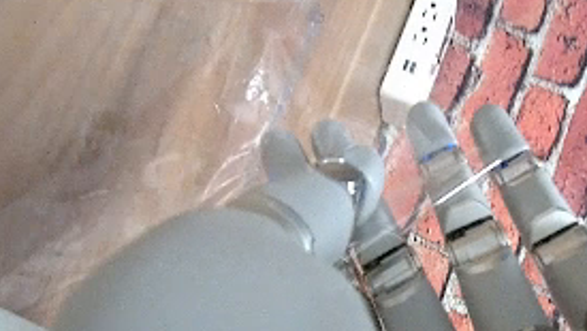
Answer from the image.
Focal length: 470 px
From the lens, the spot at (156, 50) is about 231 millimetres away.
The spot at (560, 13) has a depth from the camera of 627 millimetres.
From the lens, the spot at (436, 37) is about 559 millimetres away.
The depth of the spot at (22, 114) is 183 millimetres.
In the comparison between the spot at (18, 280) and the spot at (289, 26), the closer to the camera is the spot at (18, 280).
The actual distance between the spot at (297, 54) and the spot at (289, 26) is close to 23 millimetres.
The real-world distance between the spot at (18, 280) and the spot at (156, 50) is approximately 100 millimetres.
